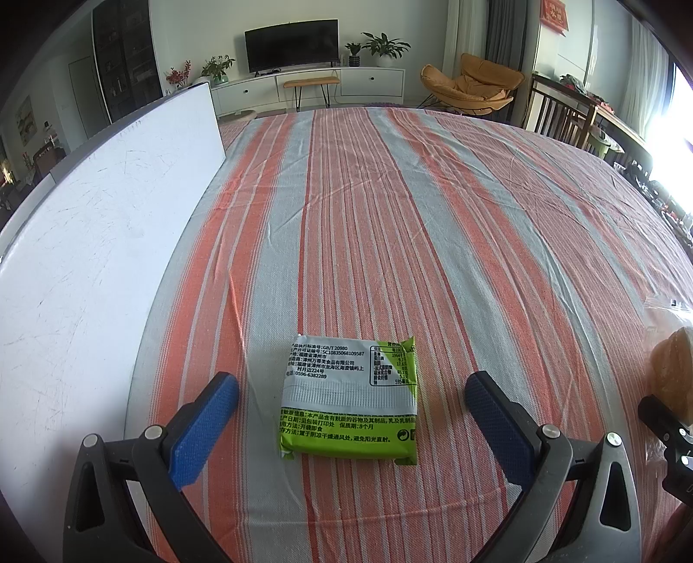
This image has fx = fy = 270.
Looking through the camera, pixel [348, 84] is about 187 cm away.
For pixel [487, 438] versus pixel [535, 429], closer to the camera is pixel [535, 429].
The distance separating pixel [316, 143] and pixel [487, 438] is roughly 31 cm.
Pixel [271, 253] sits 16 cm from the camera.
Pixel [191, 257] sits 16 cm from the camera.
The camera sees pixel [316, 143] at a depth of 27 cm.
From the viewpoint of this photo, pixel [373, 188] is 20 cm away.
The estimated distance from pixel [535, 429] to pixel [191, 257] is 21 cm.
